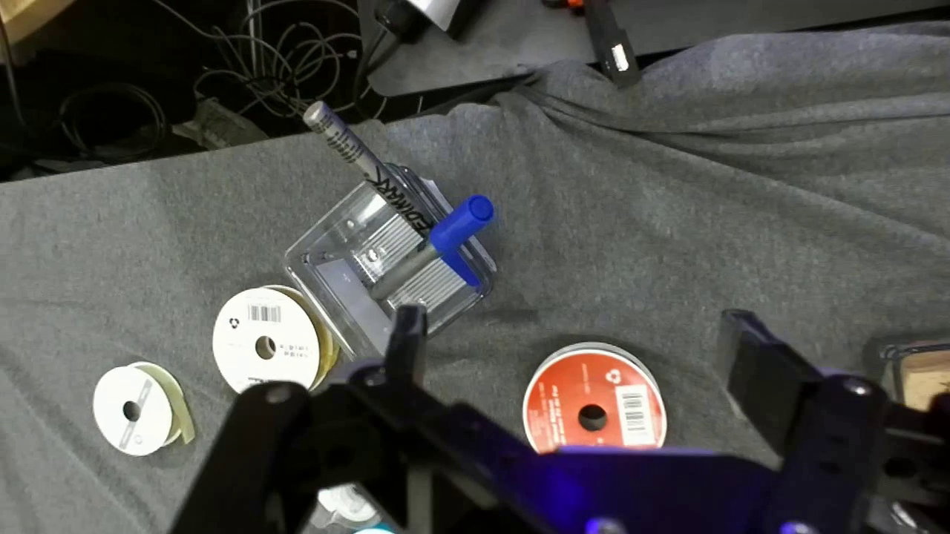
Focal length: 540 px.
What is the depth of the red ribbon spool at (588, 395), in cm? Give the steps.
Actual size ≈ 9.6 cm
Endpoints: (523, 398), (660, 393)
Size in pixels = √((660 - 523)² + (398 - 393)²) = 137 px
Depth = focal length · actual size / size in pixels = 540 · 9.6 / 137 = 37.8 cm
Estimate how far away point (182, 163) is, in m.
0.48
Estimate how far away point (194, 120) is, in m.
1.20
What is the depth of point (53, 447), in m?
0.54
